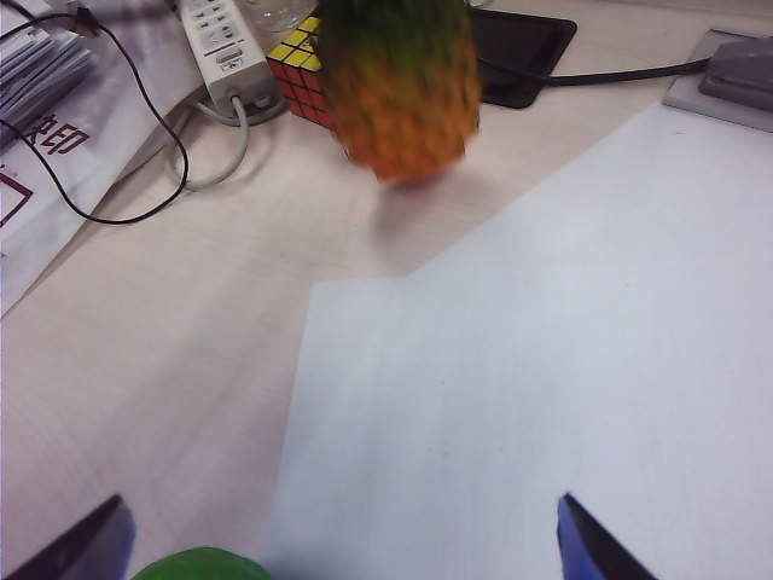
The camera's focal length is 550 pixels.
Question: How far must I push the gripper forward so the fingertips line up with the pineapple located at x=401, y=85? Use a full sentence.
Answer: Along the gripper's pointing direction, the pineapple located at x=401, y=85 lies ahead of the fingertips by 10.2 inches.

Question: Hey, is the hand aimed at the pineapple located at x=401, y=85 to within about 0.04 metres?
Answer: Yes

